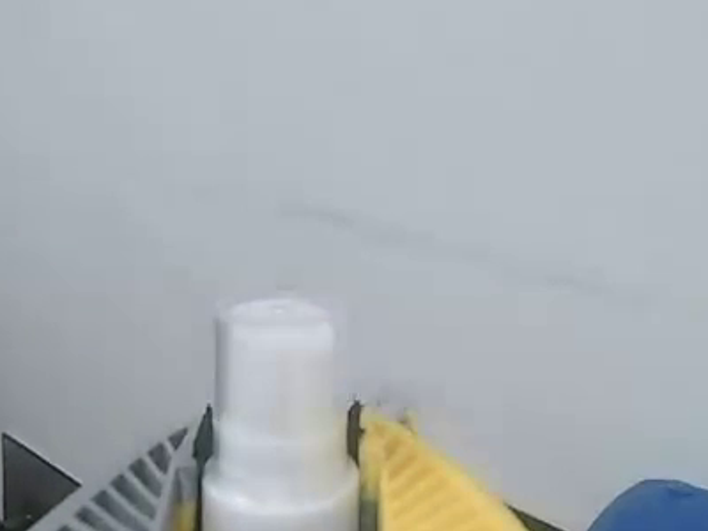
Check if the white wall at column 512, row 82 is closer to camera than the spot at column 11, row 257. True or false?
true
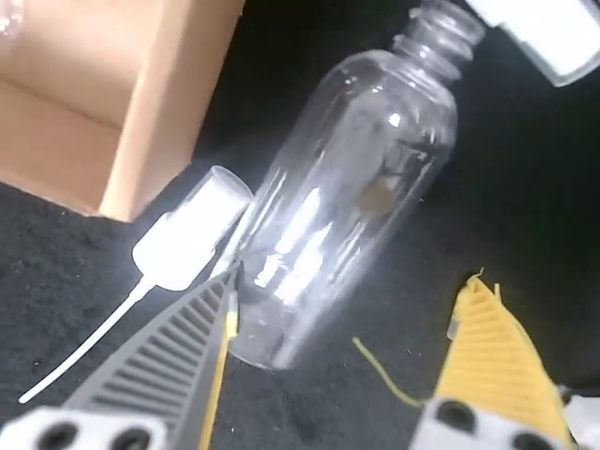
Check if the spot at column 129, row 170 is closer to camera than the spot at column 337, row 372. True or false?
true
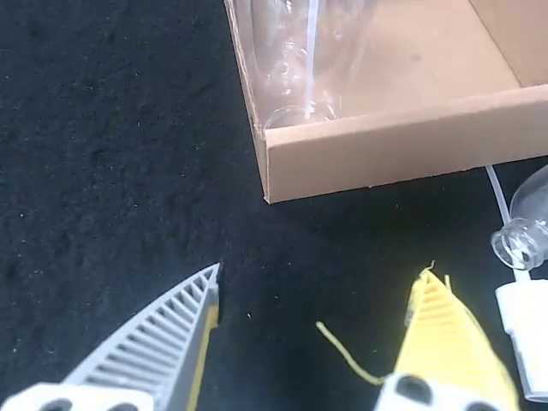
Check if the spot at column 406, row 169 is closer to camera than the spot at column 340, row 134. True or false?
false
